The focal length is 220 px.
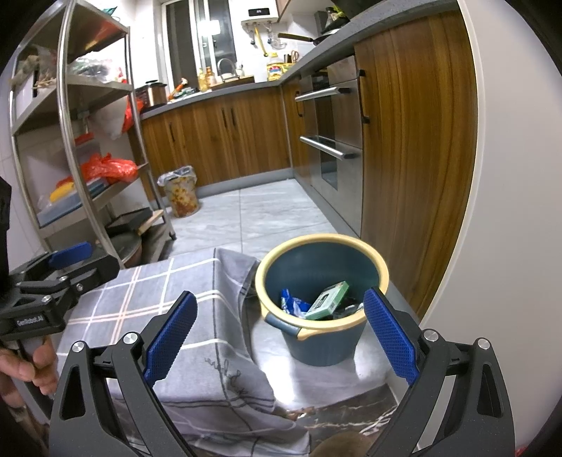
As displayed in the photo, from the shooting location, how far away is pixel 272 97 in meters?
1.35

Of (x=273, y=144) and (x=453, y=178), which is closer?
(x=453, y=178)

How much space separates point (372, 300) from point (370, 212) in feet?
1.88

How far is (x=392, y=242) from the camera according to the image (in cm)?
52.1

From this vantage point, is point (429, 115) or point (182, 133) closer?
point (429, 115)

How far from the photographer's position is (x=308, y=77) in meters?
0.78

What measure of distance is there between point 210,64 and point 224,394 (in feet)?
8.08

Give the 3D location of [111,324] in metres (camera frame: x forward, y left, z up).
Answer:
(0.367, 0.414, -0.225)

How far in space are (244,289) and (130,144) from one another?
1533mm

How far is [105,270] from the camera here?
115 mm

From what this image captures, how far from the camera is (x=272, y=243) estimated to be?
3.247ft

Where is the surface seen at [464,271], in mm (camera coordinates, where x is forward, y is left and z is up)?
(184, -217, -47)

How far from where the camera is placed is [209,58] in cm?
158.1

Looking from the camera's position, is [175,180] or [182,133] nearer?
[175,180]

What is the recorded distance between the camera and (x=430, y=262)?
377 millimetres

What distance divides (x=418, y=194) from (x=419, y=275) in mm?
187

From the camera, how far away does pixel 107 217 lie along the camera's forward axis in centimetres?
96.2
